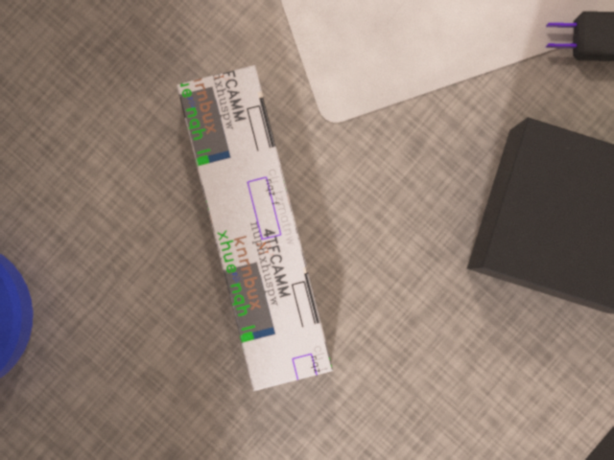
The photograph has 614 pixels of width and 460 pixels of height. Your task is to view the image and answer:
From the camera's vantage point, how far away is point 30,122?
0.67 m

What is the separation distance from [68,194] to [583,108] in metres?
0.32

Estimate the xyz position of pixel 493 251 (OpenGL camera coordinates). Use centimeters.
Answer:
(10.5, -1.2, -61.1)

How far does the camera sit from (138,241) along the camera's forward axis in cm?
66.5

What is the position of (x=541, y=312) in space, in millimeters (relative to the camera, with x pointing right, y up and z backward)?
(143, -51, -664)

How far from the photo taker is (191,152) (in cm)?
66.7

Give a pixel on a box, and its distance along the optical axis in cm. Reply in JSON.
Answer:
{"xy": [254, 228], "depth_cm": 62.6}

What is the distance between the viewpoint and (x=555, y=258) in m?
0.61

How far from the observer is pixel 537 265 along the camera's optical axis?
0.61 m

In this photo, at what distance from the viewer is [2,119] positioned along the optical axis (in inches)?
26.28

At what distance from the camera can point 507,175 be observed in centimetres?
62.3

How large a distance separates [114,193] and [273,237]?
110 mm

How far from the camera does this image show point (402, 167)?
2.191 feet

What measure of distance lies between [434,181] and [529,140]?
0.07 metres

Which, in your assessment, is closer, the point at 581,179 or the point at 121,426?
the point at 581,179

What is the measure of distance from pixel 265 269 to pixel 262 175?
0.05m

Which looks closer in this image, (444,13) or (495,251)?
(495,251)
